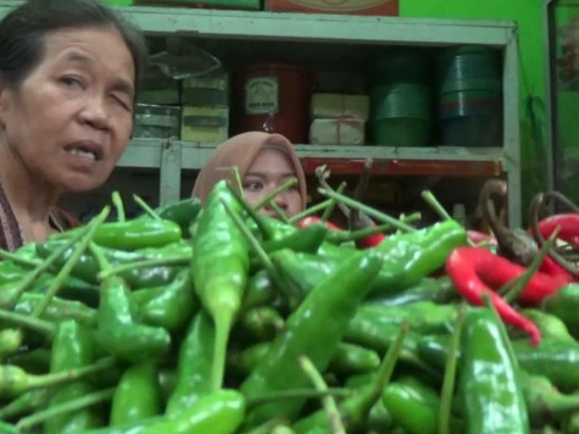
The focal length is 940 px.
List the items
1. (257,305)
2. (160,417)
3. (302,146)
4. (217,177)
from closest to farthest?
(160,417)
(257,305)
(217,177)
(302,146)

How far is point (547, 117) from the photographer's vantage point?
3981 millimetres

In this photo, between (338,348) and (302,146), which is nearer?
(338,348)

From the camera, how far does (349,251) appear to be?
2.77ft

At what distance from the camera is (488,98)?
3515 mm

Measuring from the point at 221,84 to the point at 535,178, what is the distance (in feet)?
4.93

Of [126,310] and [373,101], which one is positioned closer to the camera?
[126,310]

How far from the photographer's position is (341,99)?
3.56 m

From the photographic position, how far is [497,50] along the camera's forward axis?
11.8 feet

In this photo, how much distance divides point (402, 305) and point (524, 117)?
361cm

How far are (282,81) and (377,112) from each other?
380 mm

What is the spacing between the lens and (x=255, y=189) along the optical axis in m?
2.64

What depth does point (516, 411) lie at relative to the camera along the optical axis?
1.90 feet

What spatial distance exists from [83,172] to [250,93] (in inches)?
58.2

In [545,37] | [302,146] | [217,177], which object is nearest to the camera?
[217,177]

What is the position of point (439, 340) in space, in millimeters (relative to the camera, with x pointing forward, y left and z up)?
(667, -107, -88)

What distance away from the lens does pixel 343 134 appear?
11.5 ft

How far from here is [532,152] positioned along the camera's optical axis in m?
4.17

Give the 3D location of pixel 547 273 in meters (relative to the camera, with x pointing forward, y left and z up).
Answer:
(0.86, -0.24, -0.05)

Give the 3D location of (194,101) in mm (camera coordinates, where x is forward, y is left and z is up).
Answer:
(3493, 353, 428)

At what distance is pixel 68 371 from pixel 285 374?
0.16 metres

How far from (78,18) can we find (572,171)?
2306 mm

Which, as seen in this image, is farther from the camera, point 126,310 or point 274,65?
point 274,65
